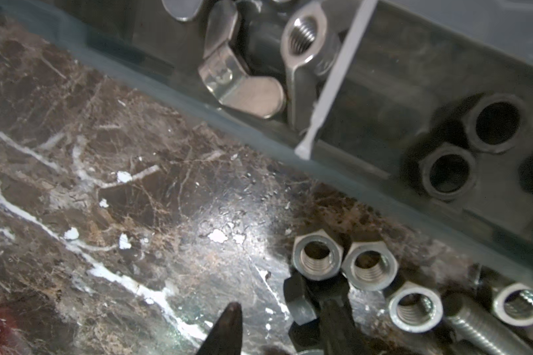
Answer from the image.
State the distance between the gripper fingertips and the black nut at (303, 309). about 0.016 m
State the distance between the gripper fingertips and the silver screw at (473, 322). about 0.087 m
